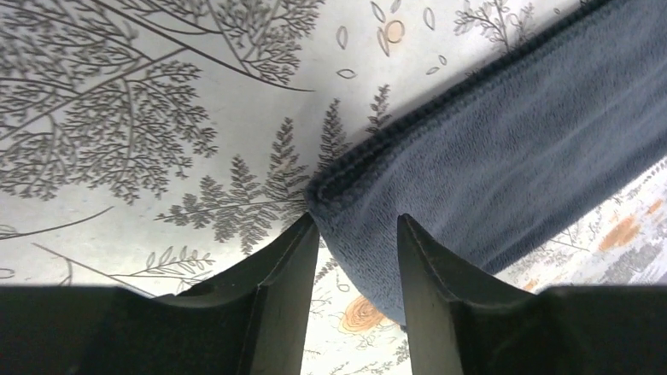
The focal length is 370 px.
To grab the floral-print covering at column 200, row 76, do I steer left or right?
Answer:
Left.
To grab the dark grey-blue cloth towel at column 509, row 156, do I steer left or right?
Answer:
Right.
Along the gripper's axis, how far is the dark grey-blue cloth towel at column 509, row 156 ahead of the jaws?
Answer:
4.4 centimetres.
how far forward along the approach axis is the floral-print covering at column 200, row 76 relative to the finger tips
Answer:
0.5 centimetres.
